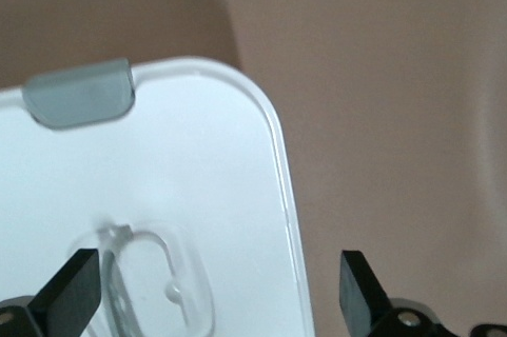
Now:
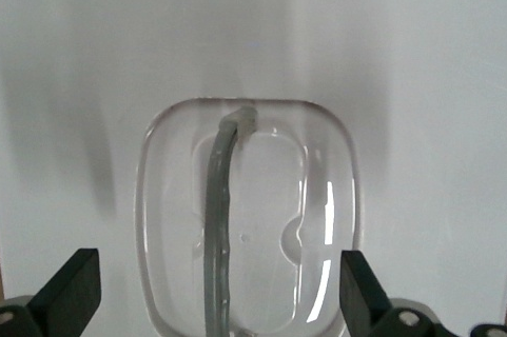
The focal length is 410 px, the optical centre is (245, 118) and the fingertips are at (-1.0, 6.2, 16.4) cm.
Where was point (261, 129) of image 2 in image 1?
[134, 239]
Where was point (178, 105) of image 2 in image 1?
[83, 236]
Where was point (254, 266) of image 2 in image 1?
[153, 311]
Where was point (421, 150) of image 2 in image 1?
[228, 228]
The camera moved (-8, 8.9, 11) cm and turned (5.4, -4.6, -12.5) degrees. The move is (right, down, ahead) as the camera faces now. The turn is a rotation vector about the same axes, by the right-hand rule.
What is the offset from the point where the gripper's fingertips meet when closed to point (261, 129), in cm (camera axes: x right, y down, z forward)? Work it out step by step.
Match in image 1: (134, 239)
Lens distortion: small
Without the rotation = (134, 239) rotated by (-5.4, 4.6, 12.5) degrees = (138, 255)
Disparity in y = 255 − 129 = 126 px
Pixels from centre = 255 − 118 = 137 px
Depth = (focal length × move down − pixels from centre × move ahead) / disparity = (410 × 8.9 − 137 × 11) / 126 = (3649 − 1507) / 126 = 2142 / 126 = 17.0 cm
Right of the camera = (x − centre x) × depth / focal length = (261 − 245) × 17.0 / 410 = 0.7 cm
Down from the camera = (y − centre y) × depth / focal length = (129 − 118) × 17.0 / 410 = 0.5 cm
From the fingertips = (right, down, depth) − fingertips = (0.7, 0.5, 17.0) − (-1.0, 6.2, 16.4) = (1.7, -5.7, 0.6) cm
Between the fingers? no
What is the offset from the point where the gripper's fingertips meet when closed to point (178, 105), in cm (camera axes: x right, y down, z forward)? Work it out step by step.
Match in image 1: (83, 236)
Lens distortion: small
Without the rotation = (83, 236) rotated by (-5.4, 4.6, 12.5) degrees = (90, 240)
Disparity in y = 240 − 105 = 135 px
Pixels from centre = 240 − 118 = 122 px
Depth = (focal length × move down − pixels from centre × move ahead) / disparity = (410 × 8.9 − 122 × 11) / 135 = (3649 − 1342) / 135 = 2307 / 135 = 17.1 cm
Right of the camera = (x − centre x) × depth / focal length = (178 − 245) × 17.1 / 410 = -2.8 cm
Down from the camera = (y − centre y) × depth / focal length = (105 − 118) × 17.1 / 410 = -0.5 cm
From the fingertips = (right, down, depth) − fingertips = (-2.8, -0.5, 17.1) − (-1.0, 6.2, 16.4) = (-1.8, -6.7, 0.7) cm
Between the fingers? no
